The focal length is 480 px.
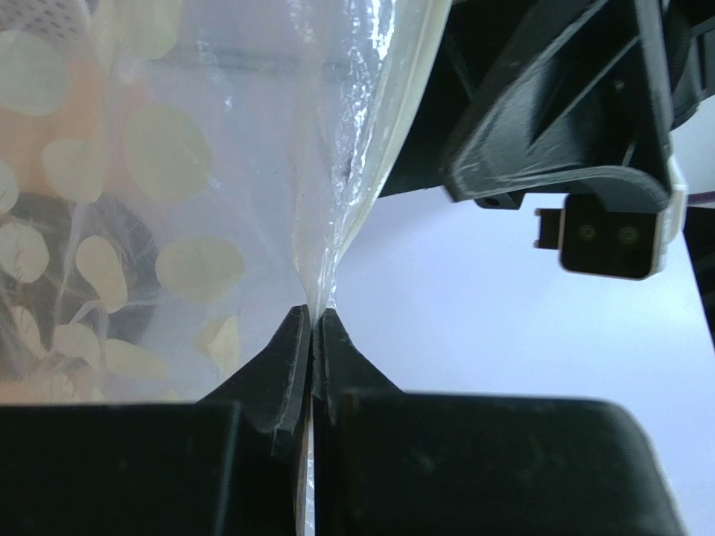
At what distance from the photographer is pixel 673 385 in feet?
2.376

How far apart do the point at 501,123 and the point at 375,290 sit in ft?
1.674

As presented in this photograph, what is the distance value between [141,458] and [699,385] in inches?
34.50

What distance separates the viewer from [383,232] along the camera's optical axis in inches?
26.53

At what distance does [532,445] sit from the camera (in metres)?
0.034

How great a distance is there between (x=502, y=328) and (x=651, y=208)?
48.9cm

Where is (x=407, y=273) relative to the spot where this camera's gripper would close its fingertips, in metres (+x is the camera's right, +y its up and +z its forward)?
(0.082, 0.009, 0.512)

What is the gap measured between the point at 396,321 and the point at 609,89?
0.483 m

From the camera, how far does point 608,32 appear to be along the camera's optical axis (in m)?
0.152

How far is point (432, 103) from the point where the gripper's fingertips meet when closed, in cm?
9.0

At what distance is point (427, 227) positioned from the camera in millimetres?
696

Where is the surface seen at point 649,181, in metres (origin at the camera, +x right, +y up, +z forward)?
(0.108, 0.032, 0.188)

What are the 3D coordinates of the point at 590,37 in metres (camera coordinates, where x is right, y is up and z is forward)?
(0.071, 0.070, 0.153)

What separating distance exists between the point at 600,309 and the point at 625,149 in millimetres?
614

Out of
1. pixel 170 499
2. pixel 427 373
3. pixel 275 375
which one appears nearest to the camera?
pixel 170 499

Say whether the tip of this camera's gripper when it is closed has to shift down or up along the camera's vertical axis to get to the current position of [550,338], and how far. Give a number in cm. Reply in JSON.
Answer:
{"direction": "down", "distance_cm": 8.1}

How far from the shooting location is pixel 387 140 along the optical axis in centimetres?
15.3

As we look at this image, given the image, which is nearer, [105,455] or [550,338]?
[105,455]

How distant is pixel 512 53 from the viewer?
0.450 feet

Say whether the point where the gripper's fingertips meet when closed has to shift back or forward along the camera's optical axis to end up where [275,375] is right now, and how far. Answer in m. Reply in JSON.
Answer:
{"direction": "back", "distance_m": 0.056}

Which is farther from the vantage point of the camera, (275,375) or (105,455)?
(275,375)

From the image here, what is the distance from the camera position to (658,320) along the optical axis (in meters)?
0.750

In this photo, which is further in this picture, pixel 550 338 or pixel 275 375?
pixel 550 338

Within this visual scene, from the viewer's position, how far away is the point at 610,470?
3.3cm

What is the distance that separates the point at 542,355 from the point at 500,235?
178 mm

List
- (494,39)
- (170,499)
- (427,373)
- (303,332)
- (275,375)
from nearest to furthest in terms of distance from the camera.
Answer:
(170,499) → (275,375) → (303,332) → (494,39) → (427,373)

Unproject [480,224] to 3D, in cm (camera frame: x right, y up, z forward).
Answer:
(17.6, 6.4, 72.1)
